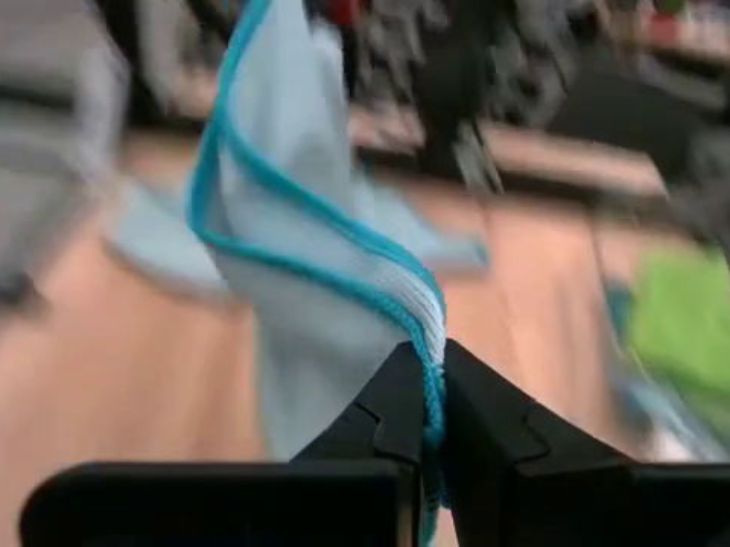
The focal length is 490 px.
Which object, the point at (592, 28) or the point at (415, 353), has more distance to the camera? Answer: the point at (592, 28)
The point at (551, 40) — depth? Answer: 81.3 inches
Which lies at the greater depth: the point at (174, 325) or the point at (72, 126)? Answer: the point at (72, 126)
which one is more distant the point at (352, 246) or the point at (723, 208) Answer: the point at (723, 208)
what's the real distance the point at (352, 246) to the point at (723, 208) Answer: 121.9 inches
